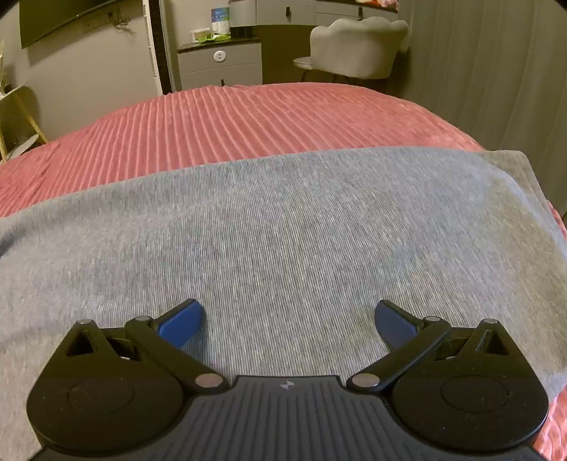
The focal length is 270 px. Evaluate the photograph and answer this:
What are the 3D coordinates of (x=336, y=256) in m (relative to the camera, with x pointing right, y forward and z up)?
(0.032, 0.159, -0.016)

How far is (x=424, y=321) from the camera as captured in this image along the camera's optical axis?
0.086 metres

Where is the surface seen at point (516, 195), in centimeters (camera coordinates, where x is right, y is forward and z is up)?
(24.7, 20.2, 4.1)

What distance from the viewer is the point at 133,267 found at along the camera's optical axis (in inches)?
5.45

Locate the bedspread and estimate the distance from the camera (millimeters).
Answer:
(248, 116), 310 millimeters

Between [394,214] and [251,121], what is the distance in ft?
0.670

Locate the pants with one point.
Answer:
[284,219]

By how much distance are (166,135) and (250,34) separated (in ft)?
3.809

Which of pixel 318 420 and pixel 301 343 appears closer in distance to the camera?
pixel 318 420

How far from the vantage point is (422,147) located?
250 mm

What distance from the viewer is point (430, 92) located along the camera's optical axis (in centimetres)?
104.8

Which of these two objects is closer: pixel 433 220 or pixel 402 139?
pixel 433 220

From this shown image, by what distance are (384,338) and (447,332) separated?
1.95 inches

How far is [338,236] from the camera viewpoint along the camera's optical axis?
16.8 centimetres

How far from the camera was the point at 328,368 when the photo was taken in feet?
0.364

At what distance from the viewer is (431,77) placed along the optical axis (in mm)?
1001

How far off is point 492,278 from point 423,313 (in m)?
0.068

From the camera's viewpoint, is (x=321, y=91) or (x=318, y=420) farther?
(x=321, y=91)

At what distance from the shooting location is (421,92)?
1.102 m
